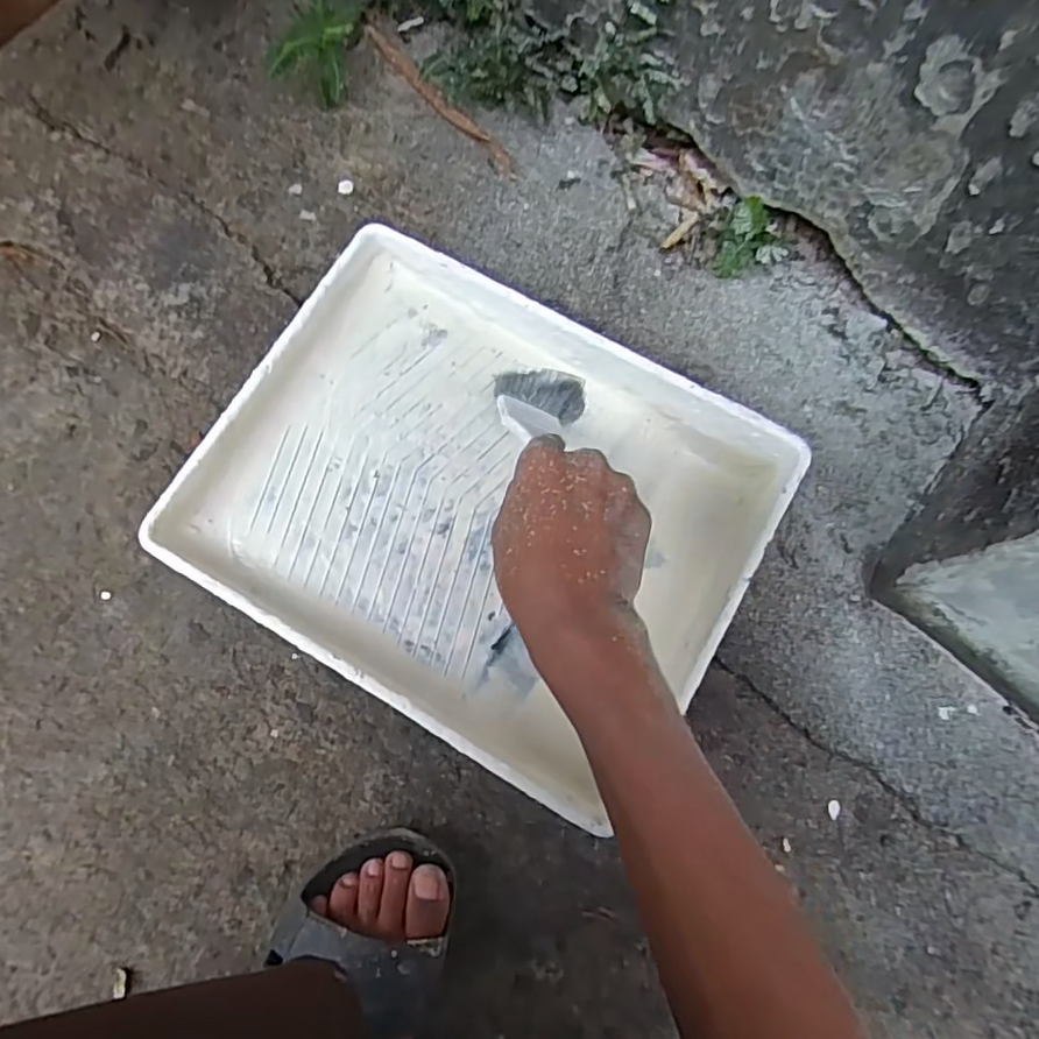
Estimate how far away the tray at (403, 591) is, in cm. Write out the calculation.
Endpoints: (252, 370), (718, 650)
Physical size ≈ 37.1 cm
Size in the image = √((718 − 252)² + (650 − 370)²) = 544 px
Focal length ≈ 670 px
Distance from the camera = focal length × physical size ÷ size in the image = 670 × 37.1 ÷ 544 = 45.7 cm
